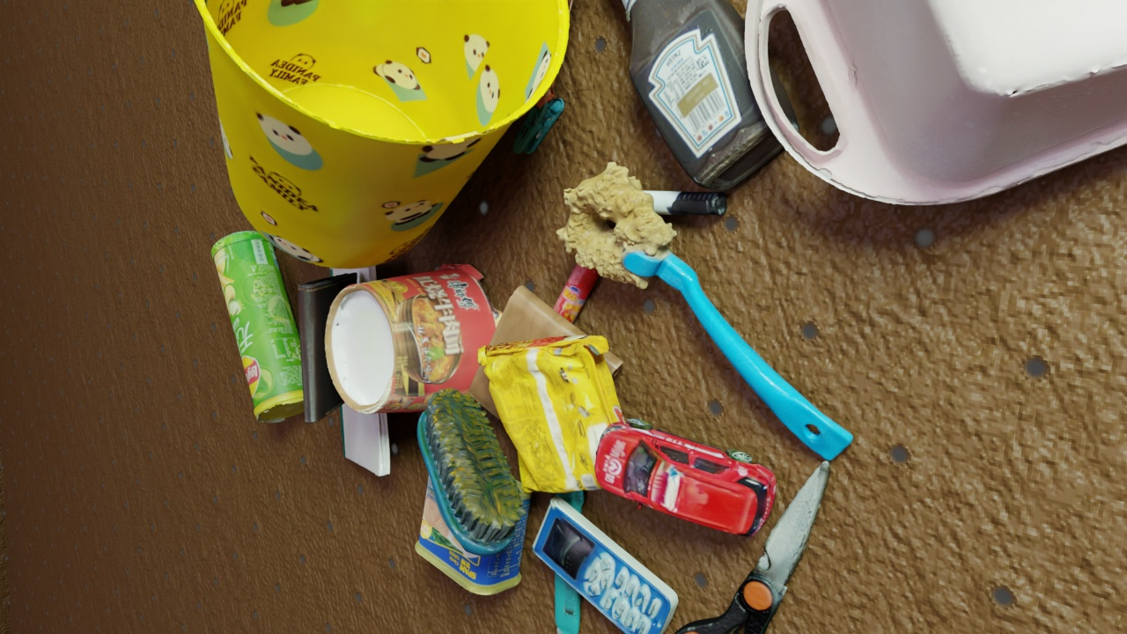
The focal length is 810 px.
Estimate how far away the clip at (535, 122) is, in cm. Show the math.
Edge pixels: (555, 98), (516, 153)
Real size parallel to the image plane: about 5.4 cm
Size in pixels = sqrt((555 - 516)^2 + (153 - 98)^2) = 67 px
Distance = focal length * real size / size in pixels = 810 * 5.4 / 67 = 65.3 cm
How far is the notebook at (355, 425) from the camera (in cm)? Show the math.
Edge pixels: (352, 268), (369, 471)
Real size parallel to the image plane: about 20.6 cm
Size in pixels = sqrt((369 - 352)^2 + (471 - 268)^2) = 204 px
Distance = focal length * real size / size in pixels = 810 * 20.6 / 204 = 81.8 cm
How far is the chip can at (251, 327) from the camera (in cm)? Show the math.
Edge pixels: (238, 231), (287, 417)
Real size parallel to the image plane: about 22.2 cm
Size in pixels = sqrt((287 - 238)^2 + (417 - 231)^2) = 192 px
Distance = focal length * real size / size in pixels = 810 * 22.2 / 192 = 93.7 cm
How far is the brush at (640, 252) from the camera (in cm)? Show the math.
Edge pixels: (589, 178), (825, 459)
Real size parallel to the image plane: about 23.9 cm
Size in pixels = sqrt((825 - 589)^2 + (459 - 178)^2) = 367 px
Distance = focal length * real size / size in pixels = 810 * 23.9 / 367 = 52.7 cm
